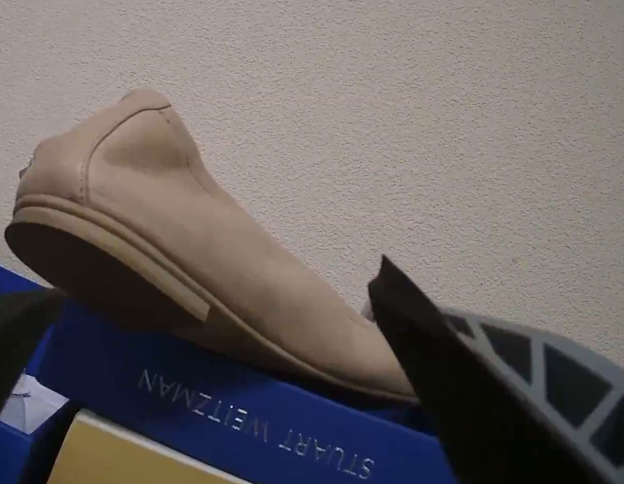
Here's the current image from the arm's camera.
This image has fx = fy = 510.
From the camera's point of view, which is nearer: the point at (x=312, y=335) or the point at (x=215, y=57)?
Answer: point at (x=312, y=335)
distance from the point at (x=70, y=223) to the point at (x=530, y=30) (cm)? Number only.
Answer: 58.5
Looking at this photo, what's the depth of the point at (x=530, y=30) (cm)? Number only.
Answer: 56.2
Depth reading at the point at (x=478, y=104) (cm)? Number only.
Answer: 55.1
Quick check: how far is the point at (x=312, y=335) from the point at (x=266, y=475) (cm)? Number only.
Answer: 4.7
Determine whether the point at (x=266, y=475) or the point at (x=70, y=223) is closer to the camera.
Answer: point at (x=70, y=223)
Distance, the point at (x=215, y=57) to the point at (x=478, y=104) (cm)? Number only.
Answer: 28.5
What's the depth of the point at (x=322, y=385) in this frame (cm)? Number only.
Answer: 17.6
